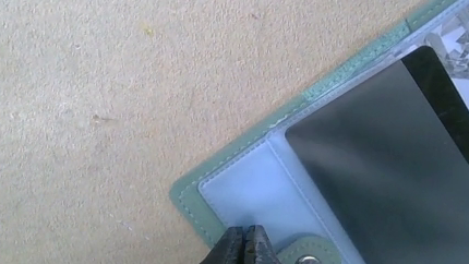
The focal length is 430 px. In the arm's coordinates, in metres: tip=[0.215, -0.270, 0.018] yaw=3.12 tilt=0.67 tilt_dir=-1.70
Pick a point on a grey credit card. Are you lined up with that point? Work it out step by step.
Grey credit card: at (385, 151)
Spot straight below the gripper: (244, 230)
Gap right in the picture ~ 0.049 m
Gap up in the picture ~ 0.029 m
Picture right, in the arm's axes = (cos(yaw), sin(yaw)) = (cos(3.12), sin(3.12)) = (-1.000, 0.022)
Picture up, in the arm's axes = (-sin(yaw), cos(yaw)) = (-0.022, -1.000)
Move = gap right * picture right + gap up * picture up = 0.049 * (-1.000, 0.022) + 0.029 * (-0.022, -1.000) = (-0.050, -0.028) m
Target = tip + move = (0.215, -0.270) + (-0.050, -0.028) = (0.165, -0.298) m
Length of the move = sqrt((-0.050)**2 + (-0.028)**2) = 0.057 m
Lined up (within 0.02 m)? 0.057 >= 0.02, so no
